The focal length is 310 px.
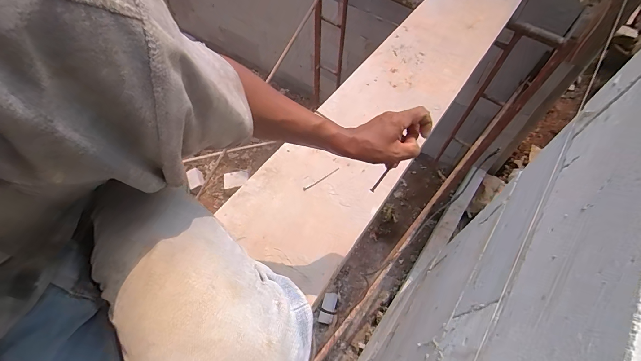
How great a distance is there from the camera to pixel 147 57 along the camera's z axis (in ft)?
0.592

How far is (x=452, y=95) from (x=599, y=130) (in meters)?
0.525

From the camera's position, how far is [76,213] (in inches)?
12.34

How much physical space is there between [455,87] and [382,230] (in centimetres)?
144.4

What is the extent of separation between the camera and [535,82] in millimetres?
1352

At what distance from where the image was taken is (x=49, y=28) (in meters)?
0.137

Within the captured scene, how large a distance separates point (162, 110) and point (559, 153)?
1.983ft

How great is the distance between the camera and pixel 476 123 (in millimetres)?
2184

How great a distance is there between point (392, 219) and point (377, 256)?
1.083ft

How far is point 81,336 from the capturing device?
35.7 cm

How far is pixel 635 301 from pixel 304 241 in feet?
1.758

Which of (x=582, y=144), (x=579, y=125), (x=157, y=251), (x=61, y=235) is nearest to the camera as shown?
(x=157, y=251)

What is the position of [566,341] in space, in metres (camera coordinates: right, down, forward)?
(0.190, 0.125, 0.241)

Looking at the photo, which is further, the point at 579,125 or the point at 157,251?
the point at 579,125

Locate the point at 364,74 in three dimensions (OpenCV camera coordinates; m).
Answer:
(0.138, -0.331, 0.969)

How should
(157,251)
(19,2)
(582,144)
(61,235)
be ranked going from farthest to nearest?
(582,144), (61,235), (157,251), (19,2)

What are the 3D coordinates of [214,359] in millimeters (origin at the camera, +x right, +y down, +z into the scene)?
(-67, 113, 196)

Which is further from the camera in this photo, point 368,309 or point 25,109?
point 368,309

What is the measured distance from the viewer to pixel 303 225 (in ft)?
2.288

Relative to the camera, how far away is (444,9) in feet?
3.737

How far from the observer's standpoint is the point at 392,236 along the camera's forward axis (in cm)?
240.8

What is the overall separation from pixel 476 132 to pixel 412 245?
3.091 ft

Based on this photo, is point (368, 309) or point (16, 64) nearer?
point (16, 64)
